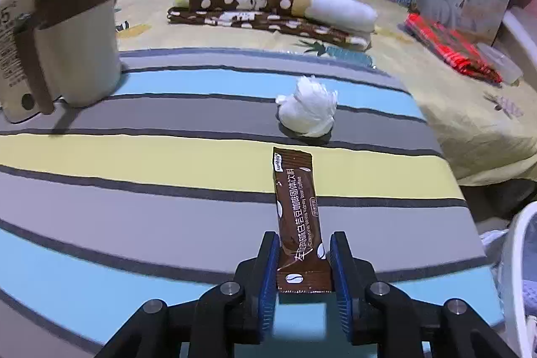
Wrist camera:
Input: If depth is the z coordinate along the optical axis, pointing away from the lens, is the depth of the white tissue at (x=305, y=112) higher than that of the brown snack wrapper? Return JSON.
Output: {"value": "yes"}
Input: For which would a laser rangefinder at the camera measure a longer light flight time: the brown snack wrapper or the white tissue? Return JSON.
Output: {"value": "the white tissue"}
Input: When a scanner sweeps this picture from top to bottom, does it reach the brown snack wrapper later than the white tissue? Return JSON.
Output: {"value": "yes"}
